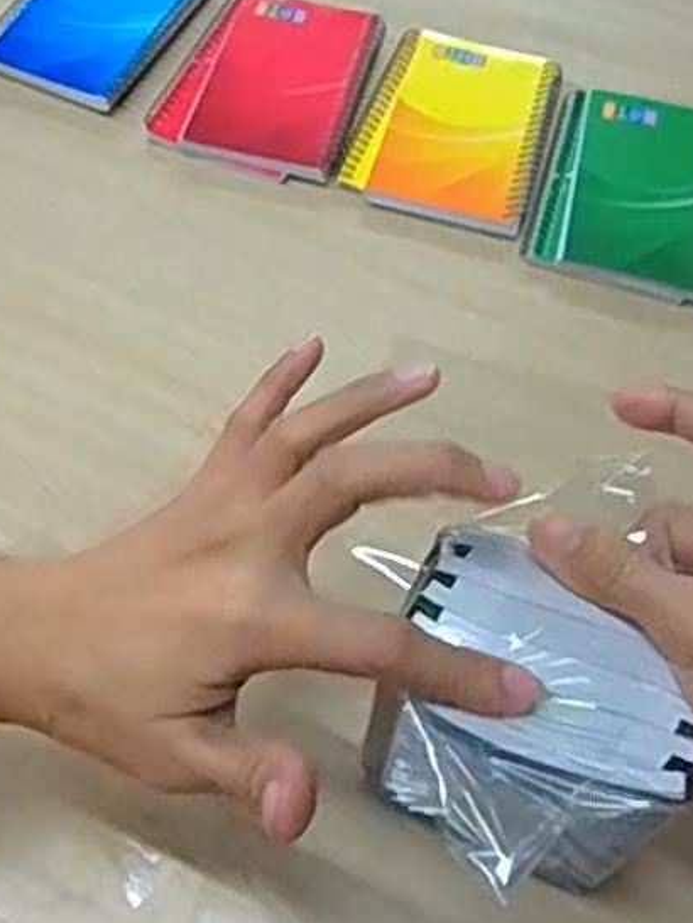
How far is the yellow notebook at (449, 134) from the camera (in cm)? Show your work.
Opposite edges: (366, 108), (543, 154)
Real size ≈ 10.0 cm
Apparent size = √((543 - 366)² + (154 - 108)²) = 183 px
Focal length ≈ 1110 px
Depth = focal length × real size / apparent size = 1110 × 10.0 / 183 = 60.7 cm
